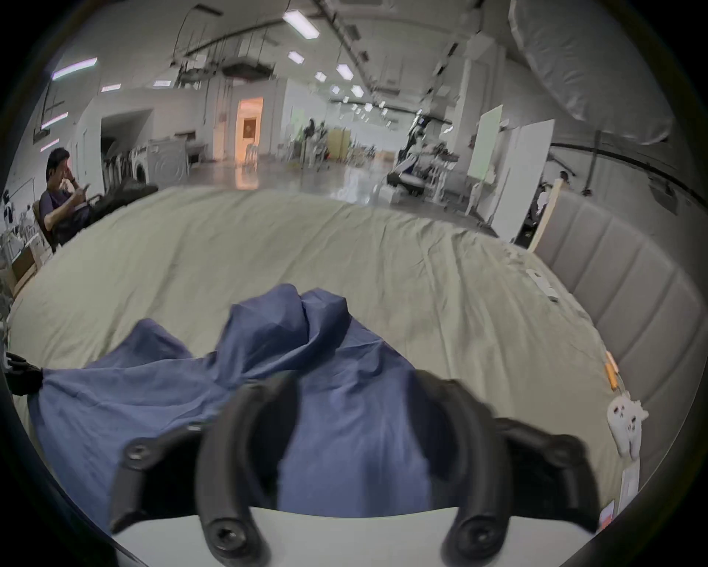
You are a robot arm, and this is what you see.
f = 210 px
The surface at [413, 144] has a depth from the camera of 309.4 centimetres.
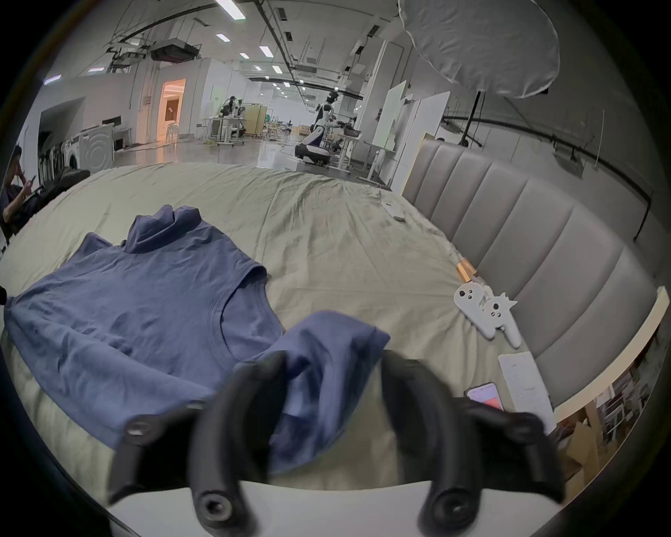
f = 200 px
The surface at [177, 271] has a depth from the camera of 24.9 centimetres.
